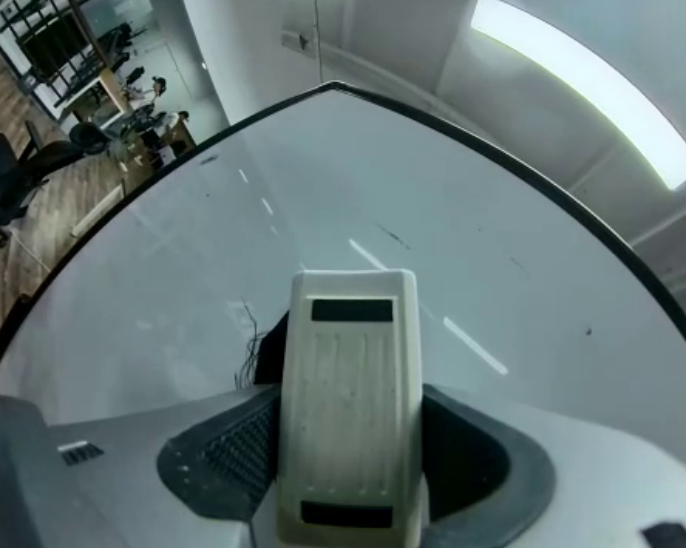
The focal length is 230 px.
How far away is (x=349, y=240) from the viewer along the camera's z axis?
0.154 metres

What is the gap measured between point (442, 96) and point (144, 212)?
2.637m

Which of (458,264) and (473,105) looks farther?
(473,105)

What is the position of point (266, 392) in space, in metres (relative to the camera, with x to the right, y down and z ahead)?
(-0.030, 0.047, 0.085)

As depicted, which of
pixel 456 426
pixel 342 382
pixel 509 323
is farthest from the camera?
pixel 509 323

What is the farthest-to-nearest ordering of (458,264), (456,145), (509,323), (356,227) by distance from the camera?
1. (456,145)
2. (356,227)
3. (458,264)
4. (509,323)

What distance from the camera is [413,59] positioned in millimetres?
1827

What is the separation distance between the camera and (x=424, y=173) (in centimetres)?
17.6

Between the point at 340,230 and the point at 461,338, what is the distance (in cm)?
10.2

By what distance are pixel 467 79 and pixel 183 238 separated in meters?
2.515

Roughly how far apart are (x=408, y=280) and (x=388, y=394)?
0.152 ft

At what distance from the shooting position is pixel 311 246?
6.12 inches

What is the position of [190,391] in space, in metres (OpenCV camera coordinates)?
(-0.091, 0.070, 0.117)

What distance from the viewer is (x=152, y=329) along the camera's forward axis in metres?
0.139

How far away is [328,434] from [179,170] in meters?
0.308

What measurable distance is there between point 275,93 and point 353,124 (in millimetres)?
4581

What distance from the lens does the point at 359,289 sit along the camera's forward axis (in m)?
0.094

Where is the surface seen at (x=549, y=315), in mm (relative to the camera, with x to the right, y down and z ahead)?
(124, 25, 112)

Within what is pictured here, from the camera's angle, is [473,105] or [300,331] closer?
[300,331]

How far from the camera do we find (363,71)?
2.330 meters

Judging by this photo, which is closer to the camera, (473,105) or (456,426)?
(456,426)

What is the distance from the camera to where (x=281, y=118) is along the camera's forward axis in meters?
0.256

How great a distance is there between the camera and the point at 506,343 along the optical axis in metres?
0.110
